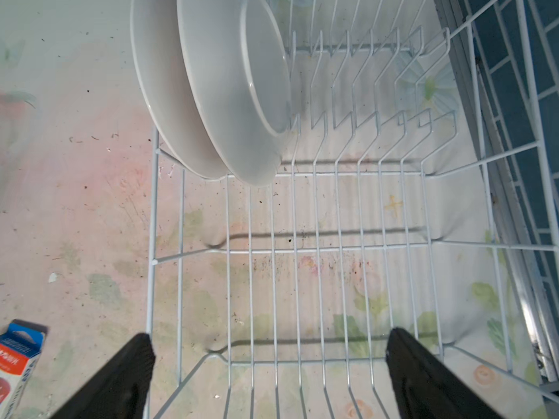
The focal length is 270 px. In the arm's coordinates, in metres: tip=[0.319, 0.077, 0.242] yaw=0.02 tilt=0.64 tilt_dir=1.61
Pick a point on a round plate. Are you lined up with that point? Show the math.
Round plate: at (154, 34)
Spot straight below the gripper: (267, 271)
Gap right in the image ≈ -0.080 m
Gap up in the image ≈ 0.173 m
Image right, in the arm's axes = (cos(yaw), sin(yaw)) = (cos(0.02), sin(0.02)) = (1.000, 0.020)
Image up, in the arm's axes = (-sin(yaw), cos(yaw)) = (-0.020, 1.000)
Move = gap right × image right + gap up × image up = -0.080 × (1.000, 0.020) + 0.173 × (-0.020, 1.000) = (-0.083, 0.171) m
New position = tip + move = (0.319, 0.077) + (-0.083, 0.171) = (0.236, 0.248) m
Distance to move = √((-0.083)² + 0.171²) = 0.190 m
Lined up (within 0.02 m)? 0.190 ≥ 0.02, so no
